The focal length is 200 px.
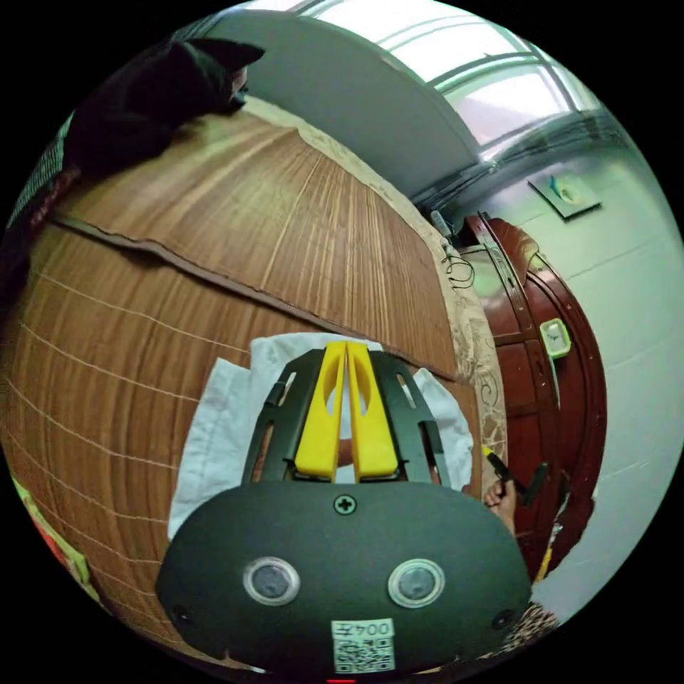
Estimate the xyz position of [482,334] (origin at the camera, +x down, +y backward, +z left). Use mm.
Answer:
(-73, -916, -730)

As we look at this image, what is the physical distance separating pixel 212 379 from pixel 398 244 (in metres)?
0.71

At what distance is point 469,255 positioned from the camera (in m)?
1.20

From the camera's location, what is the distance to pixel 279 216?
12.58 inches

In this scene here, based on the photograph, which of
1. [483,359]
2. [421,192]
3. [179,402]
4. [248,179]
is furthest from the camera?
[421,192]

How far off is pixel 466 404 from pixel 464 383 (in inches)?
3.30

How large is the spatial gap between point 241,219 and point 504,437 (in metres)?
1.23

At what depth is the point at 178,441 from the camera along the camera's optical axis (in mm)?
151

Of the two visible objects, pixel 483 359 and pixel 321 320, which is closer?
pixel 321 320

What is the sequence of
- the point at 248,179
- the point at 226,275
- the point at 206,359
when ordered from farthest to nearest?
the point at 248,179 → the point at 226,275 → the point at 206,359

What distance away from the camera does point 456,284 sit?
3.256 ft

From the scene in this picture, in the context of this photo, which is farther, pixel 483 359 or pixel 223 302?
pixel 483 359

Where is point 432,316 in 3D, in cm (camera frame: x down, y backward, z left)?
(-11.0, -65.1, -30.4)

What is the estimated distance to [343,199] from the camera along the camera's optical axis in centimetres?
50.2

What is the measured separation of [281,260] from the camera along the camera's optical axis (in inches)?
11.69

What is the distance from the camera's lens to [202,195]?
0.21 meters

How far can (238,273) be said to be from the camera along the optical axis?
0.24 m

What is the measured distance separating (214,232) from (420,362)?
0.51 m

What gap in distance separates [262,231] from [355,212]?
14.27 inches

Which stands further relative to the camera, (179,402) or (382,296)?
(382,296)

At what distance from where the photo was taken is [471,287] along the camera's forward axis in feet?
3.46

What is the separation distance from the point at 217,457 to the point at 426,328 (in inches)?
23.30

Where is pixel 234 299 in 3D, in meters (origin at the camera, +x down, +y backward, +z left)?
(-0.064, -0.235, 0.145)
